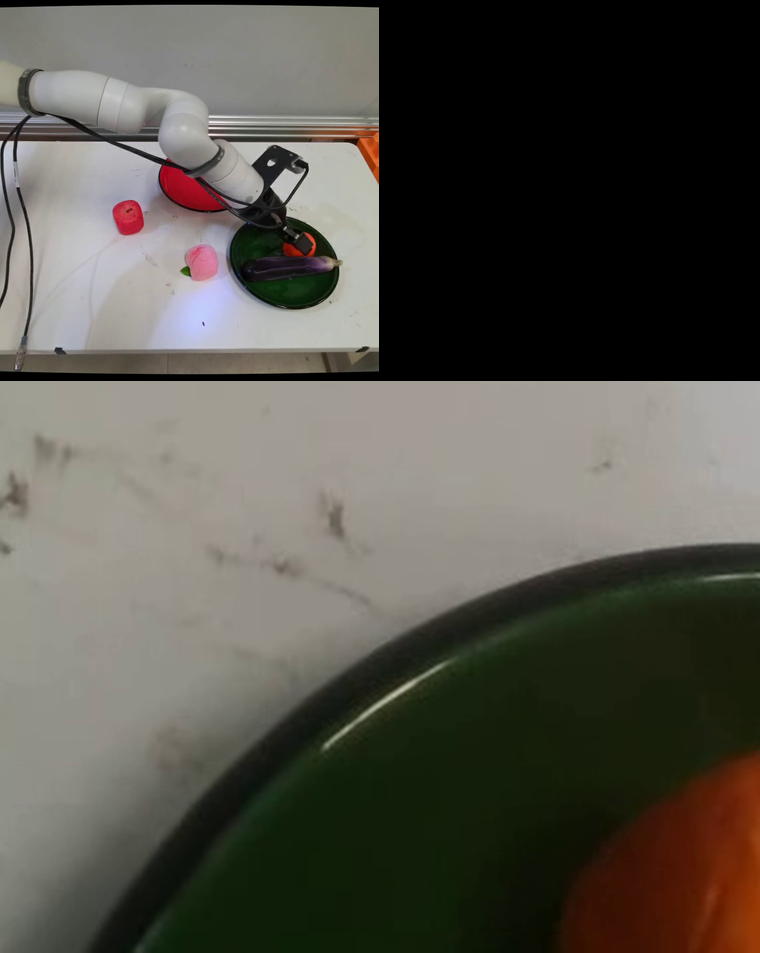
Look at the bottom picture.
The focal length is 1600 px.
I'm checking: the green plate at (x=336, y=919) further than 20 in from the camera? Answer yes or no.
No
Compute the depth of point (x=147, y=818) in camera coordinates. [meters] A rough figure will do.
0.22 m
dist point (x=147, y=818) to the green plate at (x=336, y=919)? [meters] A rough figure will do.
0.03 m
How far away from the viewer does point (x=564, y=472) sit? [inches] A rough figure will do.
10 in
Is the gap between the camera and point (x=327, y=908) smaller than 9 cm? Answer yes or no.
No
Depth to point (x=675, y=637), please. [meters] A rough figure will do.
0.22 m
